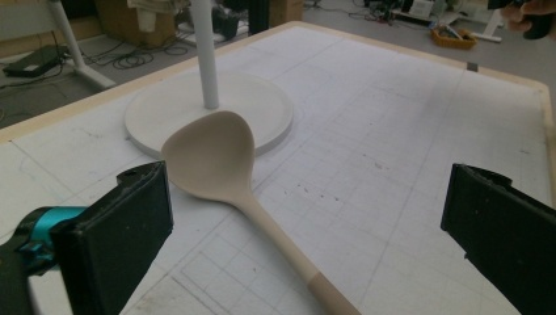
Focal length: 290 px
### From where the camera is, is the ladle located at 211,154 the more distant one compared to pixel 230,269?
yes

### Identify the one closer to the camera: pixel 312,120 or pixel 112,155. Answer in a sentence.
Pixel 112,155 is closer.

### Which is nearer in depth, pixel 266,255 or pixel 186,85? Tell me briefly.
Pixel 266,255, by the look of it.

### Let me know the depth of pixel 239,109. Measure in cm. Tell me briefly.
About 36.9 centimetres from the camera.

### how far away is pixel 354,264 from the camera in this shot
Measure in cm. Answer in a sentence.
I'd estimate 22.5 centimetres.

